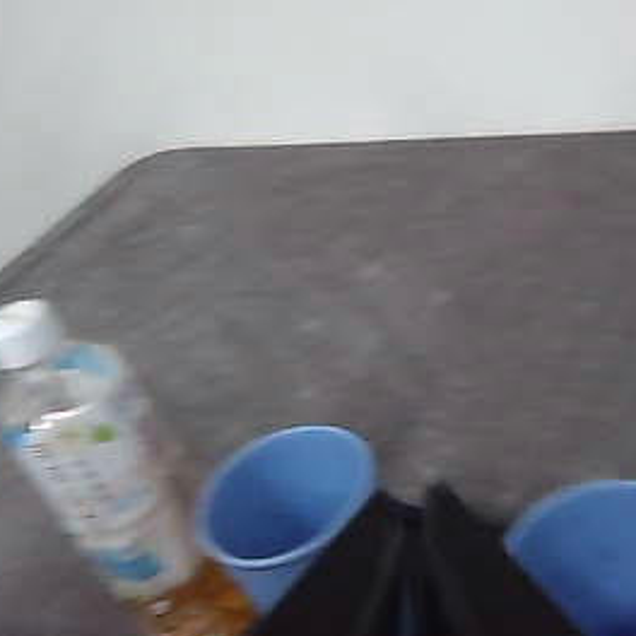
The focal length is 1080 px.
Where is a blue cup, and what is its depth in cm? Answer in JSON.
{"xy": [620, 555], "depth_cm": 43.7}
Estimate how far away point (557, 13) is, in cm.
84.7
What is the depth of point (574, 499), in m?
0.430
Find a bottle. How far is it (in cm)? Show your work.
Position in the image: (75, 417)
Opposite edges: (56, 515), (170, 439)
Size in the image = √((170 - 56)² + (515 - 439)²) = 137 px
Actual size ≈ 6.2 cm
Depth = focal length · actual size / size in the image = 1080 · 6.2 / 137 = 48.9 cm
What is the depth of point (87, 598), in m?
0.630
